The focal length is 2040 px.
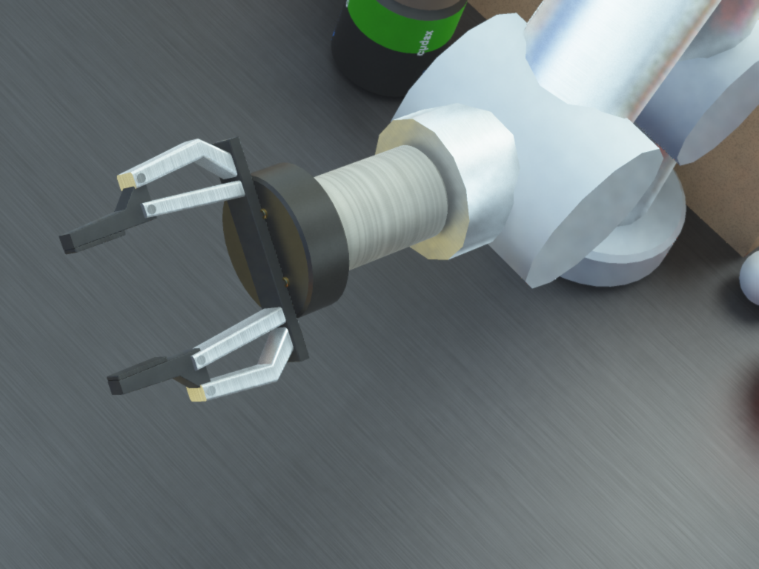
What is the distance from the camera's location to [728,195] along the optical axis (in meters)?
1.41

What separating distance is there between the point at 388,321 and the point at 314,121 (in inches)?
6.53

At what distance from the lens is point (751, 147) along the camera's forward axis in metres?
1.37

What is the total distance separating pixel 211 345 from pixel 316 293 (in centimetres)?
5.5

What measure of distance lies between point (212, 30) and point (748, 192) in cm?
38.5

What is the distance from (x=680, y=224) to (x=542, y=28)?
377 millimetres

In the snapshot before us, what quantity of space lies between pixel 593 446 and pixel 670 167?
0.19 m

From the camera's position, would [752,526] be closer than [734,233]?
Yes

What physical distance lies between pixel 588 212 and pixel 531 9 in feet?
1.50

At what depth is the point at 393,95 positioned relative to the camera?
4.649ft

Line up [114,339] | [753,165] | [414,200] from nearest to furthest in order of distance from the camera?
1. [414,200]
2. [114,339]
3. [753,165]

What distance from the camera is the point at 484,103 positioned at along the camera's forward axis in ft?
3.35

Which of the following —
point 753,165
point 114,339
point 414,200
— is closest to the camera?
point 414,200

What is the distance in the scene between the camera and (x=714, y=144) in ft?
4.25

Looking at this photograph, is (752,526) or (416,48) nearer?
(752,526)

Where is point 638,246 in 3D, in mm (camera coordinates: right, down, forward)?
(172, -25, 1358)

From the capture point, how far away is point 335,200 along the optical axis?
0.97 metres

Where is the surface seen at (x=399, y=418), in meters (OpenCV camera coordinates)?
(0.012, 0.084, 1.271)

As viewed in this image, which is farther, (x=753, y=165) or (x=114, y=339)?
(x=753, y=165)

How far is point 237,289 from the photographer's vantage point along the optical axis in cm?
129.6

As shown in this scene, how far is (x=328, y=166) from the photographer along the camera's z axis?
1.37m

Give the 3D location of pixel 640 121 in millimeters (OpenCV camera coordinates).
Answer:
(161, -101, 1260)

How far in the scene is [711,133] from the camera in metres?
1.27
